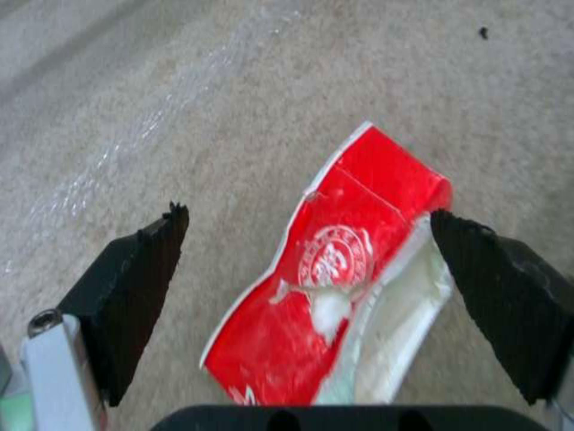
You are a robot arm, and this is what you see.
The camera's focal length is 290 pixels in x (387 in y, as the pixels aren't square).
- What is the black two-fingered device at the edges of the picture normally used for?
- It is used for gripping and picking up objects.
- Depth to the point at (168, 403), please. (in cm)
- About 19.1 centimeters.
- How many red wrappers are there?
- Just one.
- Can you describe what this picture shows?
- A crumpled, torn red and white wrapper lies on a speckled beige-grey surface between the black fingers of a gripper.
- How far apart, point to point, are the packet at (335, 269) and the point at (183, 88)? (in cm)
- About 23.5 centimeters.
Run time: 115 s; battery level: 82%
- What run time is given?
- 115 s
